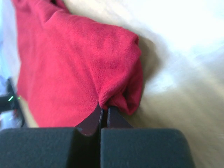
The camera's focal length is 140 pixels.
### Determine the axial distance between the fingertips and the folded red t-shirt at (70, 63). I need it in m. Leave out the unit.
0.050

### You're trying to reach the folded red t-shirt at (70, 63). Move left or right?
left

